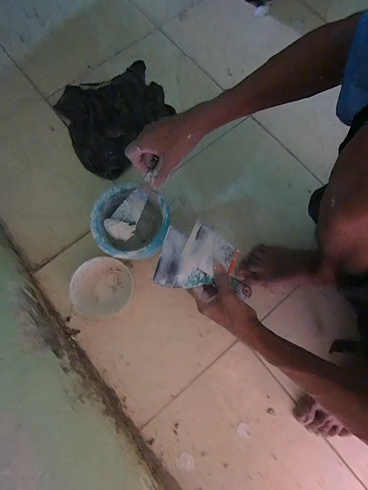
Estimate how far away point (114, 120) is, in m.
0.573
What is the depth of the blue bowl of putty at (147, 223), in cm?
48.7
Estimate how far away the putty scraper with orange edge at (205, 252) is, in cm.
41.6
